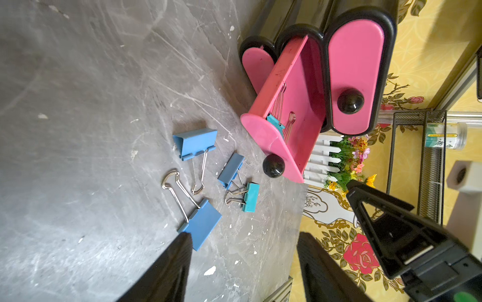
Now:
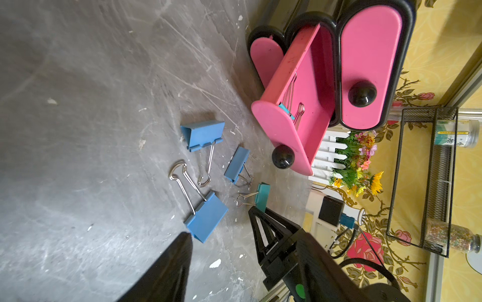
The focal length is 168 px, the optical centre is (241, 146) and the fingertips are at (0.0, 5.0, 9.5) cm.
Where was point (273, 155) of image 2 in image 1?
[264, 164]
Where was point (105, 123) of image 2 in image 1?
[97, 136]
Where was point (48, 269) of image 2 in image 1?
[38, 283]
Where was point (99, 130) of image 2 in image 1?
[90, 143]
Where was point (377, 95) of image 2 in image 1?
[365, 102]
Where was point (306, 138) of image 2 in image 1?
[297, 145]
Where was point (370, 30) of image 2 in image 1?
[355, 42]
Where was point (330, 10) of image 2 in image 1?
[317, 22]
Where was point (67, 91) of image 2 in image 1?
[58, 105]
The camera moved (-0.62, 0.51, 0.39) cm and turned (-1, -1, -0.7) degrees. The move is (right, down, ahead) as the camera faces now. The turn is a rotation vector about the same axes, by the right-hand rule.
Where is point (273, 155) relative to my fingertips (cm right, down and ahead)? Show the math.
Match in image 1: (264, 164)
Lens distortion: small
Corrected for the turn = (264, 164) rotated by (1, 1, 0.7) degrees = (267, 161)
Shift in x = 267 − 273 = -6 px, too small to triangulate
Estimated depth ≈ 22.6 cm
Right of the camera ≈ 4.2 cm
Down from the camera ≈ 1.1 cm
From the fingertips = (right, down, depth) − fingertips = (4.2, 1.1, 22.6) − (0.0, 5.0, 9.5) = (4.2, -3.9, 13.1) cm
Between the fingers? no
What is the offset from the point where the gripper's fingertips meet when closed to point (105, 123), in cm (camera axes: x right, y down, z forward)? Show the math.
Match in image 1: (97, 136)
Lens distortion: small
Corrected for the turn = (97, 136) rotated by (1, 1, 0.7) degrees = (102, 132)
Shift in y = 132 − 123 = 9 px, too small to triangulate
Estimated depth ≈ 13.1 cm
Right of the camera ≈ -10.7 cm
Down from the camera ≈ -1.6 cm
From the fingertips = (right, down, depth) − fingertips = (-10.7, -1.6, 13.1) − (0.0, 5.0, 9.5) = (-10.7, -6.6, 3.6) cm
Between the fingers? no
